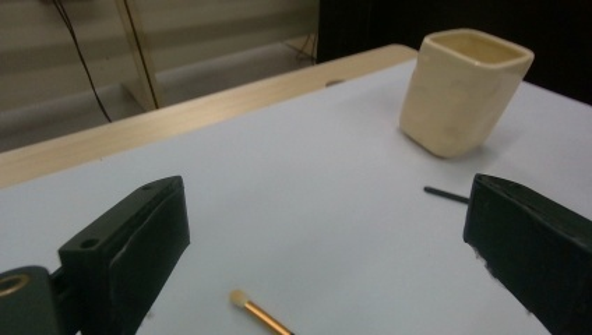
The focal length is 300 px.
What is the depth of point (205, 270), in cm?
22.4
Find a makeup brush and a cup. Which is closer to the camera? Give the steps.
Makeup brush: pixel (239, 298), depth ≈ 20.8 cm
Cup: pixel (471, 66), depth ≈ 26.5 cm
Compare the depths: 20.8 < 26.5
Closer: makeup brush
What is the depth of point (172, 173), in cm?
29.7
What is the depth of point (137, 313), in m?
0.066
